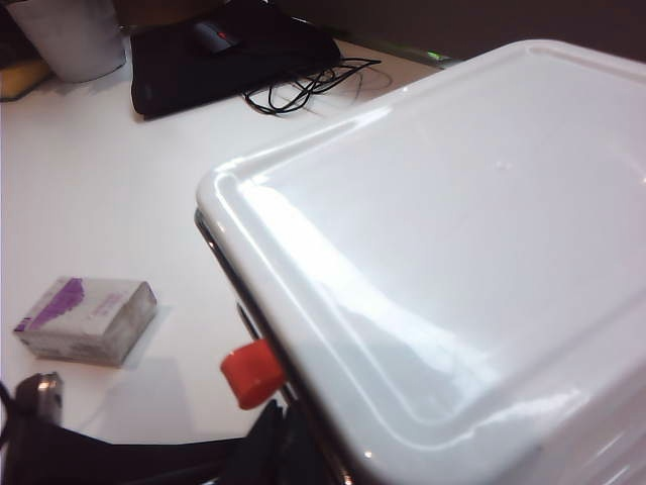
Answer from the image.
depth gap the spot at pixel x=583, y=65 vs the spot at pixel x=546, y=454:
99 mm
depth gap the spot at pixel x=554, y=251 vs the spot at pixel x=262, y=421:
22 mm
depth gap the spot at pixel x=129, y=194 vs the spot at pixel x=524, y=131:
317 mm
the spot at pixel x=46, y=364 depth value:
317 mm
